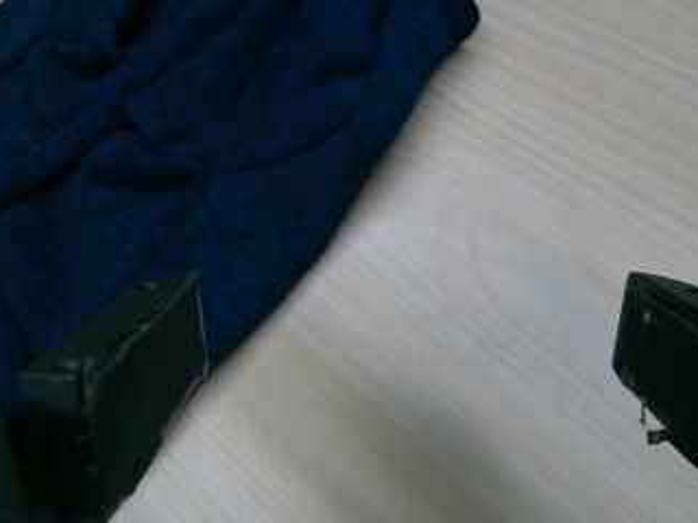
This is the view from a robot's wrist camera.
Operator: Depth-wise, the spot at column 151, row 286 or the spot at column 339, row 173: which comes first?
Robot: spot at column 151, row 286
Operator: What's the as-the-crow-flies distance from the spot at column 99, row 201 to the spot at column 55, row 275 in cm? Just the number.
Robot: 3.2
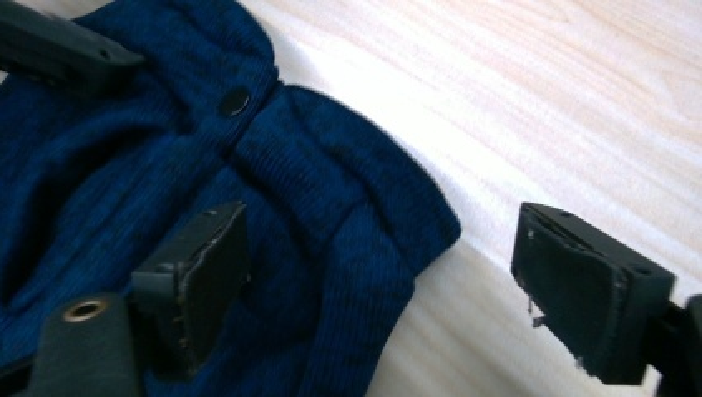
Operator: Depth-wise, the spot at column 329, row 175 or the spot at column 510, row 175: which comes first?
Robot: spot at column 329, row 175
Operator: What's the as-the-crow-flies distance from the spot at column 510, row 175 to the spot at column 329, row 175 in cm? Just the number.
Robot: 7.3
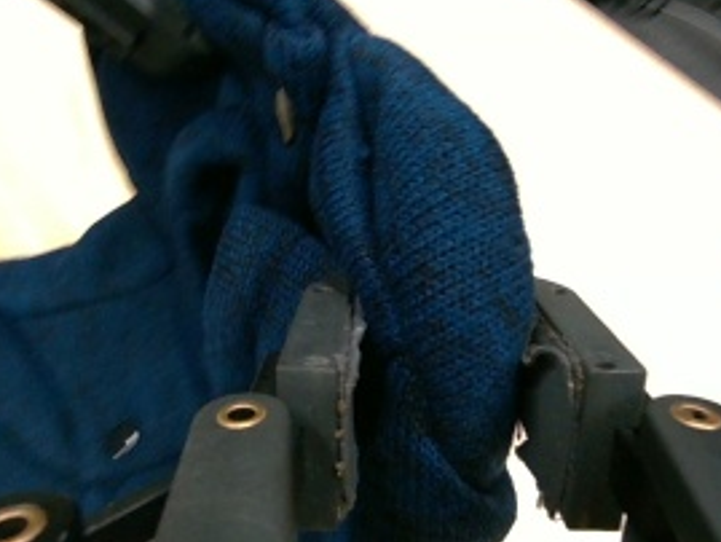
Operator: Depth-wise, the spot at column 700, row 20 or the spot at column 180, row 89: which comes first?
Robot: spot at column 180, row 89
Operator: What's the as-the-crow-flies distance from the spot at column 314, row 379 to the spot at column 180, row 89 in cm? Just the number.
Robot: 10.0
